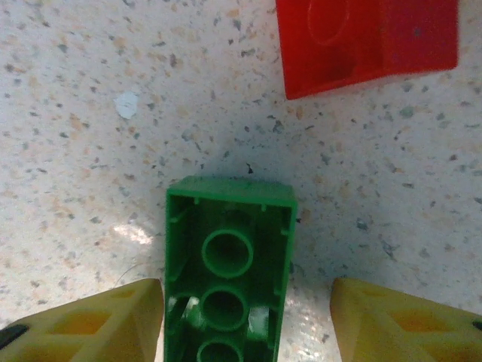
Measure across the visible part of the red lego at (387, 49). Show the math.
Physical size ≈ 3.7 cm
Opposite edges: (281, 49), (457, 49)
Apparent size = 457 - 281 = 176 px
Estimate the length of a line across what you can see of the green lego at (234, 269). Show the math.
Physical size ≈ 3.1 cm
Opposite edges: (167, 268), (288, 271)
Apparent size = √((288 - 167)² + (271 - 268)²) = 121 px
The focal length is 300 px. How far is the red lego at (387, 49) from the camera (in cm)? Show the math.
Distance = focal length × physical size / apparent size = 300 × 3.7 / 176 = 6.3 cm
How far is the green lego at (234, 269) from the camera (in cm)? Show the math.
Distance = focal length × physical size / apparent size = 300 × 3.1 / 121 = 7.7 cm
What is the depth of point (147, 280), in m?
0.088
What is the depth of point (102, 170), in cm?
9.6
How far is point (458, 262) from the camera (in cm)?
9.0
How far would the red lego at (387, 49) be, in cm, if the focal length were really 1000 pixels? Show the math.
Distance = focal length × physical size / apparent size = 1000 × 3.7 / 176 = 21.0 cm
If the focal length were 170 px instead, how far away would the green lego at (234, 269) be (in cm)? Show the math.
Distance = focal length × physical size / apparent size = 170 × 3.1 / 121 = 4.4 cm
